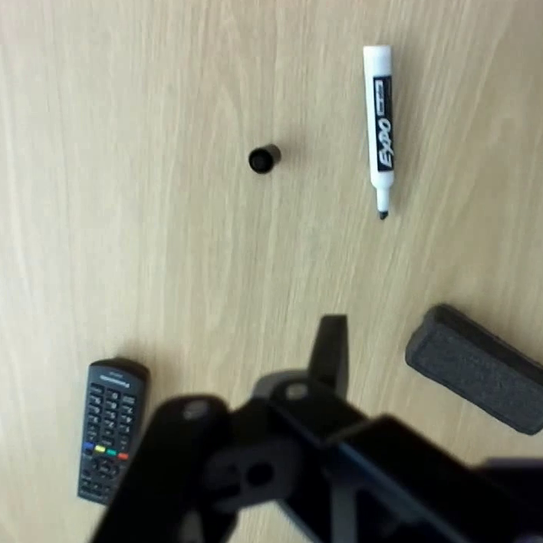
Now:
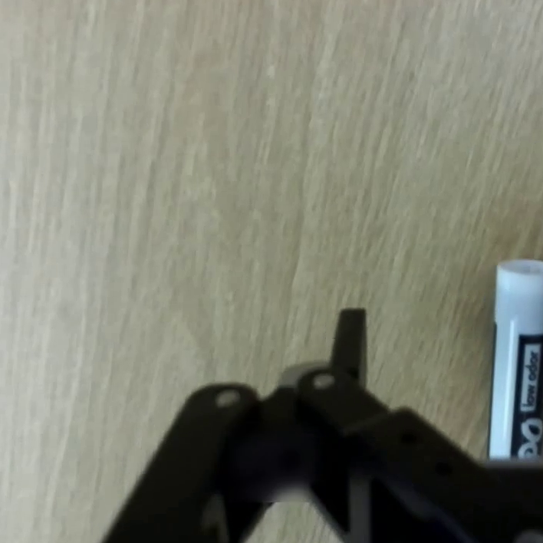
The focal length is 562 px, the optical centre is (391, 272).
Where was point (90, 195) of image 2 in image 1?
[176, 21]
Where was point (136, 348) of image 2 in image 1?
[202, 101]
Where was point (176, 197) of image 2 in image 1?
[216, 19]
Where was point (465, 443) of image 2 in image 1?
[363, 140]
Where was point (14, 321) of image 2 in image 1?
[143, 91]
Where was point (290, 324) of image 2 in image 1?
[275, 82]
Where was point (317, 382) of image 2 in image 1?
on the gripper
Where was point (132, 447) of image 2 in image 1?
[204, 156]
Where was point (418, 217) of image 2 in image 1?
[329, 21]
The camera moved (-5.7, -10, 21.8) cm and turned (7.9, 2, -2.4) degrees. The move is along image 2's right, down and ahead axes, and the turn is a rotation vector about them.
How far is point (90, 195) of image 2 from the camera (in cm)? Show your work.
Match in image 1: (176, 21)
Lens distortion: small
With the camera's turn undone = (176, 21) rotated by (-7.9, -2, 2.4) degrees = (174, 98)
Parallax in y = 98 - 195 = -97 px
Pixels from centre = 98 - 272 = -174 px
Depth = (focal length · move down - pixels from centre · move ahead) / parallax = (562 · (-10) - (-174) · 21.8) / (-97) = (-5620 - (-3793.2)) / (-97) = -1826.8 / (-97) = 18.8 cm
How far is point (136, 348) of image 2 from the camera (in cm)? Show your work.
Match in image 1: (202, 101)
Lens distortion: small
With the camera's turn undone = (202, 101) rotated by (-7.9, -2, 2.4) degrees = (192, 173)
Parallax in y = 173 - 348 = -175 px
Pixels from centre = 173 - 272 = -99 px
Depth = (focal length · move down - pixels from centre · move ahead) / parallax = (562 · (-10) - (-99) · 21.8) / (-175) = (-5620 - (-2158.2)) / (-175) = -3461.8 / (-175) = 19.8 cm
